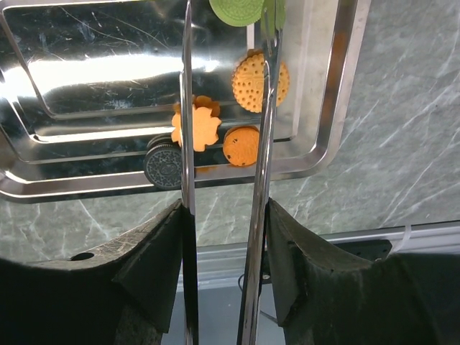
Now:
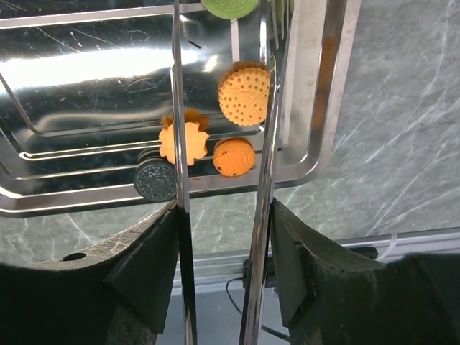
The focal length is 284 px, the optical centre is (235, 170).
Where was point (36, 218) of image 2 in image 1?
[47, 204]
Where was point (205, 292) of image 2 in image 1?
[216, 288]
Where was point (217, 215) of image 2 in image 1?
[230, 203]
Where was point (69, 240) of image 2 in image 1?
[80, 229]
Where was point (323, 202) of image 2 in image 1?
[337, 189]
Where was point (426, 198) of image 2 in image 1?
[441, 187]
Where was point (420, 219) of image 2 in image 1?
[435, 209]
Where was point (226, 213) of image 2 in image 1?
[239, 200]
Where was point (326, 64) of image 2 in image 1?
[342, 41]
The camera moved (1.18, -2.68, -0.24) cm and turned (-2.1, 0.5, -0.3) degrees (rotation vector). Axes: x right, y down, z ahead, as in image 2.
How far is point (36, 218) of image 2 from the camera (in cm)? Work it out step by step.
In image 1: (47, 204)
Lens distortion: small
Without the rotation = (47, 204) rotated by (2.1, -0.5, 0.3) degrees = (44, 193)
Parallax in y = 193 - 218 = -25 px
Pixels from centre = 193 - 170 = 23 px
Depth = (focal length · move down - pixels from centre · move ahead) / parallax = (284 · (-2.68) - 23 · (-0.24)) / (-25) = (-761.12 - (-5.52)) / (-25) = -755.6 / (-25) = 30.2 cm
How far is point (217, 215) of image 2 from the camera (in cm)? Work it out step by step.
In image 1: (230, 203)
Lens distortion: small
Without the rotation = (230, 203) rotated by (2.1, -0.5, 0.3) degrees = (227, 192)
Parallax in y = 192 - 215 = -23 px
Pixels from centre = 192 - 170 = 22 px
Depth = (focal length · move down - pixels from centre · move ahead) / parallax = (284 · (-2.68) - 22 · (-0.24)) / (-23) = (-761.12 - (-5.28)) / (-23) = -755.84 / (-23) = 32.9 cm
